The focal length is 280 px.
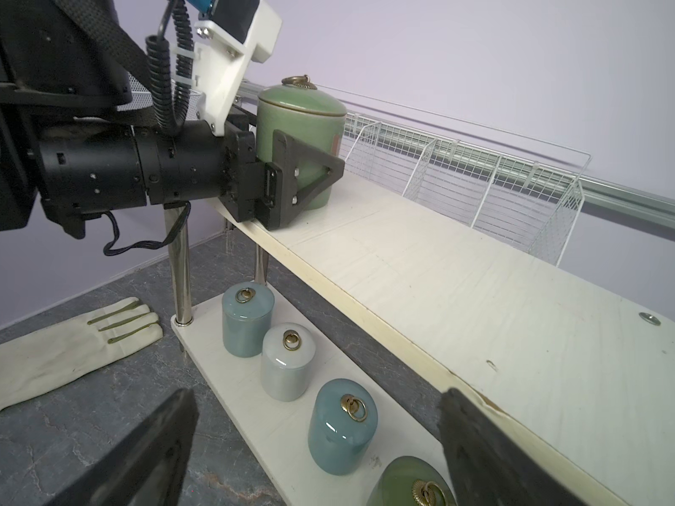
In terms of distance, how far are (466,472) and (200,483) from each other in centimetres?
41.8

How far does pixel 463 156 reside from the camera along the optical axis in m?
0.504

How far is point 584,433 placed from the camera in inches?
5.41

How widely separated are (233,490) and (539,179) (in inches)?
24.05

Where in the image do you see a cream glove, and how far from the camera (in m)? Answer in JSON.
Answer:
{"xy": [51, 356], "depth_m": 0.423}

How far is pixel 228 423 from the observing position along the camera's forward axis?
1.407ft

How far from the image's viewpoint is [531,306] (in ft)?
0.701

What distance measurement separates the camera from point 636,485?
4.87 inches

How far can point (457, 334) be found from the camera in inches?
6.79

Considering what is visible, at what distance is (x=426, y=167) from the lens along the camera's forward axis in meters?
0.543

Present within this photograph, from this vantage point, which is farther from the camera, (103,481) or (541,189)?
(541,189)

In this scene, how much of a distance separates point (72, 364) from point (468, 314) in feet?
1.867

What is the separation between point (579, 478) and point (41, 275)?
2.500 feet

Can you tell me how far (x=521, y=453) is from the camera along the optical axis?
2.77 inches

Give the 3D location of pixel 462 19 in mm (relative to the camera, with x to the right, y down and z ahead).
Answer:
(191, -338, 447)

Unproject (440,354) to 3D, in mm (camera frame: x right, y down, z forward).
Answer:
(53, 50, 156)

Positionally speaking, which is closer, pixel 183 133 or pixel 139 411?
pixel 183 133

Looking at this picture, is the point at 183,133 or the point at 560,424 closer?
the point at 560,424
